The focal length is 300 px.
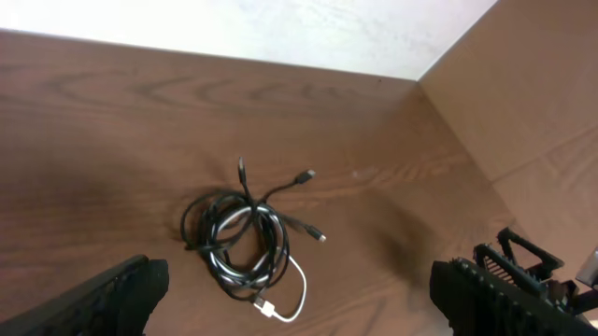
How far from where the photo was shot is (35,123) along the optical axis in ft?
1.209

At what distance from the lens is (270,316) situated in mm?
382

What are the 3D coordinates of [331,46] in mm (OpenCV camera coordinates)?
(71, -294, 728)

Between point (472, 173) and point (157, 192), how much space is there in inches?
33.39

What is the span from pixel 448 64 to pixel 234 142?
2.641ft

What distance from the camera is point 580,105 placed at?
0.742m

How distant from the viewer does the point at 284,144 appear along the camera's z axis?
56.5cm

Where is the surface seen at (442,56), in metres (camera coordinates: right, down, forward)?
(0.460, -0.366, 0.987)

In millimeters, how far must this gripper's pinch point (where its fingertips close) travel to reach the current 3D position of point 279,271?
346

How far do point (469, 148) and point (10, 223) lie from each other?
1.062 metres

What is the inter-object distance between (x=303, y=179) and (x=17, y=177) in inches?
14.79

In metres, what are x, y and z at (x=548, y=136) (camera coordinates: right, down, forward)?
(0.658, -0.084, 0.800)

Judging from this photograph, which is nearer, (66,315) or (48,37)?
(66,315)

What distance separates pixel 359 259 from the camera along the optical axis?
0.503 meters

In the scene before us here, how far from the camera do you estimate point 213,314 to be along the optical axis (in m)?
0.352

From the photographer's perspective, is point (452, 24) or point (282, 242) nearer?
point (282, 242)

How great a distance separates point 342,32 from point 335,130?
236 mm

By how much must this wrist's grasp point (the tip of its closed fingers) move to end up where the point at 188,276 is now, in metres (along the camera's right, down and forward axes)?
(-0.135, 0.096, 0.266)

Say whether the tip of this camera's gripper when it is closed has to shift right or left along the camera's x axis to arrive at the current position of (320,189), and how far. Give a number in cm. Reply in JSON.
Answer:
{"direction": "right", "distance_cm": 3.5}

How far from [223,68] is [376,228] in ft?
1.395

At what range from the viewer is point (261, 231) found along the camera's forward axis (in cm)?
44.2

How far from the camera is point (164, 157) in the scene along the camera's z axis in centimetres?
43.1

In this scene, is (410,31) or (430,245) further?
(410,31)

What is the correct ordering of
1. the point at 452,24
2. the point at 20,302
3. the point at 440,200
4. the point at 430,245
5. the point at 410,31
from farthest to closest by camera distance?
the point at 452,24
the point at 410,31
the point at 440,200
the point at 430,245
the point at 20,302

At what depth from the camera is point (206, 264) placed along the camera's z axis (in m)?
0.379

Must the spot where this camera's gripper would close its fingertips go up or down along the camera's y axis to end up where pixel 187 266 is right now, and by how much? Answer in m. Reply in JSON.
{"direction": "down", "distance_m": 0.086}

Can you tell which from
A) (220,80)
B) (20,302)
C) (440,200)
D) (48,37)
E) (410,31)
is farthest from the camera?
(410,31)
